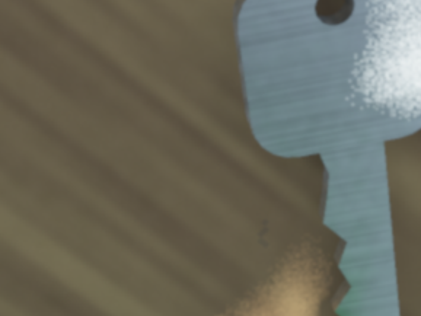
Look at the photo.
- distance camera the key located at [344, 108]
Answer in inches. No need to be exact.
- 5 inches
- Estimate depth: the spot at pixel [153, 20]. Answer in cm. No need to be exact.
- 11 centimeters
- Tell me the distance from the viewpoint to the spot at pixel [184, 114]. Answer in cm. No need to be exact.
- 12 centimeters
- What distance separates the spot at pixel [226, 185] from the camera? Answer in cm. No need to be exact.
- 12 centimeters
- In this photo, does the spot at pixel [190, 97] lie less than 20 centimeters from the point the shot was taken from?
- yes
